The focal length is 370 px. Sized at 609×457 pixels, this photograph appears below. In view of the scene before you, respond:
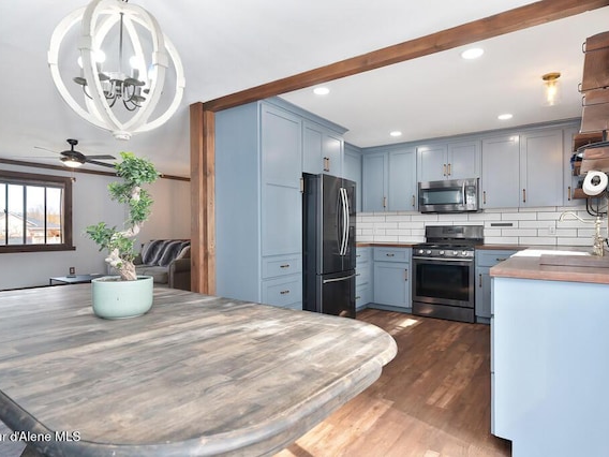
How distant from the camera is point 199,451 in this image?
512mm

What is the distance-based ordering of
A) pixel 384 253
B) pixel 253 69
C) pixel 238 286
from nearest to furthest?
pixel 253 69, pixel 238 286, pixel 384 253

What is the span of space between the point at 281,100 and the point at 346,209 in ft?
4.06

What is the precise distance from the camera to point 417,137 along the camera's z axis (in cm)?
451

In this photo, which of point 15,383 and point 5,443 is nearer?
point 15,383

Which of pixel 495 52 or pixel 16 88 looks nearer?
pixel 495 52

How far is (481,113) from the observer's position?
11.6ft

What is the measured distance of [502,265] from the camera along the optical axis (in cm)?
190

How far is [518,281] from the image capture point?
171 cm

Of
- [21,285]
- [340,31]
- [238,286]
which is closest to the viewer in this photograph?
[340,31]

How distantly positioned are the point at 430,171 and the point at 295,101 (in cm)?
215

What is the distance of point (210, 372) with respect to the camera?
2.57 ft

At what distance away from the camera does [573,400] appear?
1.56 m

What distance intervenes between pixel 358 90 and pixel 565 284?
2104mm

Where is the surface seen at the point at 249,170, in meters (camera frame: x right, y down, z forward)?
(-0.46, -0.49, 3.09)

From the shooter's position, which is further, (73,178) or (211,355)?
(73,178)

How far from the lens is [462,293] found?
405 centimetres

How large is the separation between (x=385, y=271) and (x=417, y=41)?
2994 mm

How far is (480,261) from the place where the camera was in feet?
12.9

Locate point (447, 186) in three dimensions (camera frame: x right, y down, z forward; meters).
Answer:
(1.73, -0.51, 4.38)

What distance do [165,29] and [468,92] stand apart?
2347mm

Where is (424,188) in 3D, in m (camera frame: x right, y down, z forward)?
(1.50, -0.50, 4.56)

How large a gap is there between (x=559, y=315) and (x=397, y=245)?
2.91 m
